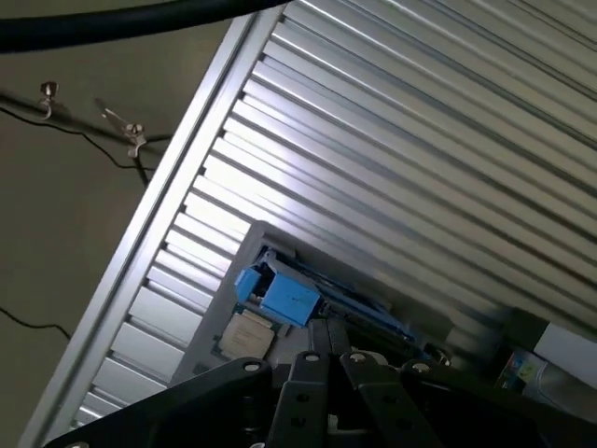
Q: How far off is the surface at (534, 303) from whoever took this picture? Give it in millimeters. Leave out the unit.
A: 362
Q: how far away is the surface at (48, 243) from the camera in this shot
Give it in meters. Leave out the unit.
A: 1.208
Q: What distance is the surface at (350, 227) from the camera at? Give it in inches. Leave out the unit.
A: 13.9
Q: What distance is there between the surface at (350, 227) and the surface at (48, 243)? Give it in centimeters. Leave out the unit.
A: 122.7
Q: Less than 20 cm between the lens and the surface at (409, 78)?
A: no
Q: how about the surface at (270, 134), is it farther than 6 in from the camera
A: yes
